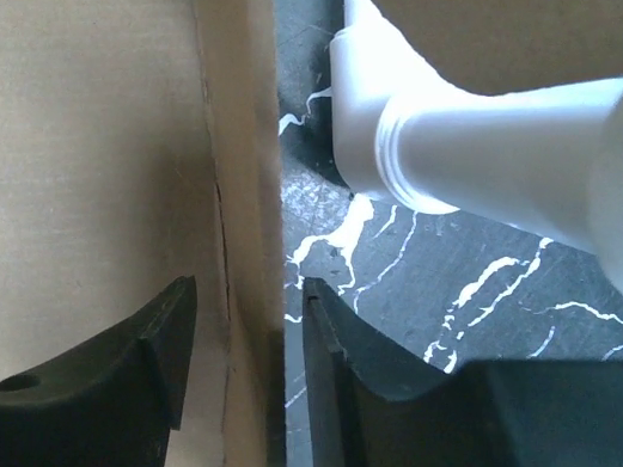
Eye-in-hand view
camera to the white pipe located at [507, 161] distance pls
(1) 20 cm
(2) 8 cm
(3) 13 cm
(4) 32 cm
2
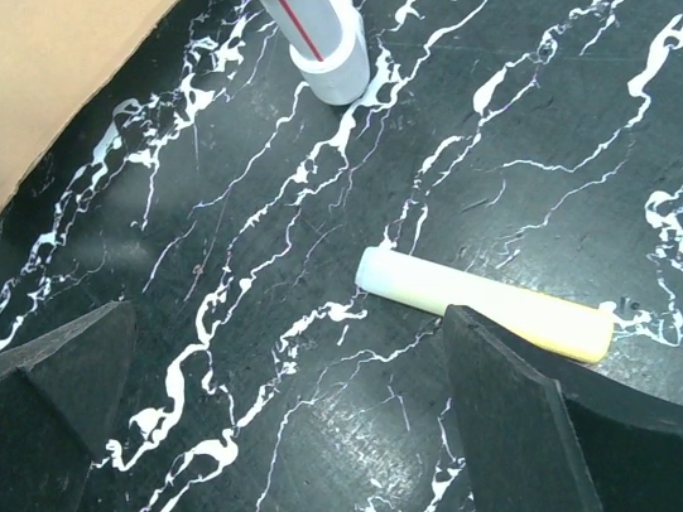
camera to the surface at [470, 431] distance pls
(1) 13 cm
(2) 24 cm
1
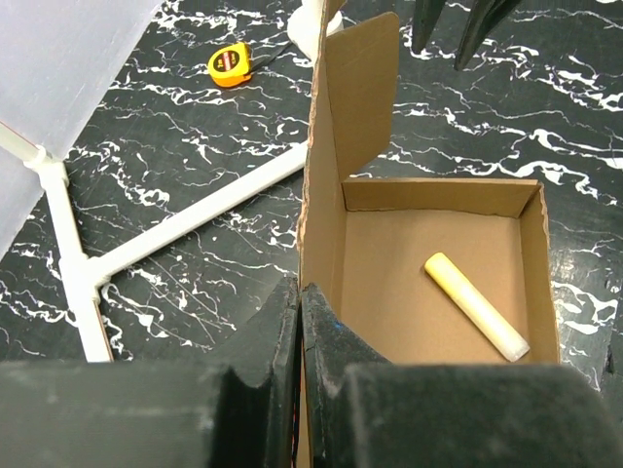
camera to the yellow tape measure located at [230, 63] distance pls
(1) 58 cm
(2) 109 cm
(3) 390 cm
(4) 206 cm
1
